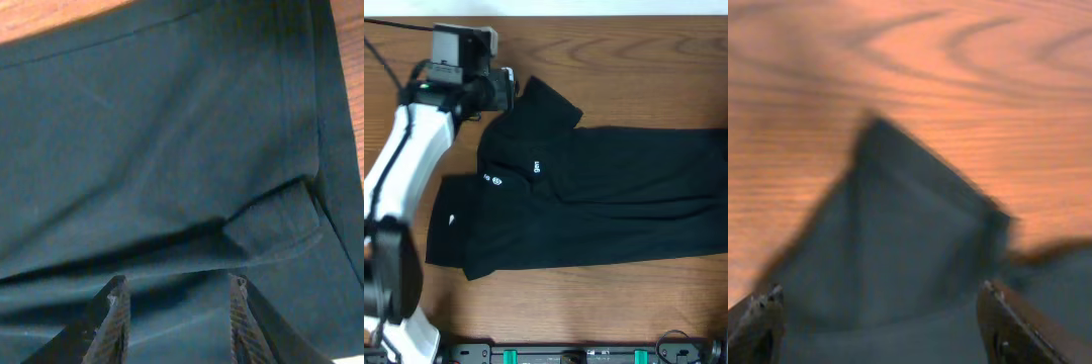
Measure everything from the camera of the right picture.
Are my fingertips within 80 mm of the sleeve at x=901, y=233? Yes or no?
no
